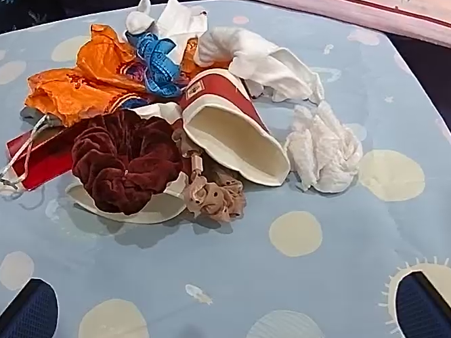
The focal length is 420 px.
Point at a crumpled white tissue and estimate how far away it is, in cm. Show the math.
Position in the image: (322, 150)
Edge pixels: (289, 154), (359, 143)
Span in the image = √((359 − 289)² + (154 − 143)²) = 71 px
True span ≈ 5.1 cm
Distance from the camera = focal length × true span ÷ span in the image = 420 × 5.1 ÷ 71 = 30.2 cm
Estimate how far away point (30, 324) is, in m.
0.091
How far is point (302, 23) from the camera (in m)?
0.457
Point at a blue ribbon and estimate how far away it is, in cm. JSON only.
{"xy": [158, 59], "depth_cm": 32.6}
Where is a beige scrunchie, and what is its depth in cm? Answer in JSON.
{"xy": [216, 194], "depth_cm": 25.7}
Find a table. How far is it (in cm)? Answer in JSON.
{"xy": [155, 326], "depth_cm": 23.2}
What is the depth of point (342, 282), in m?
0.245
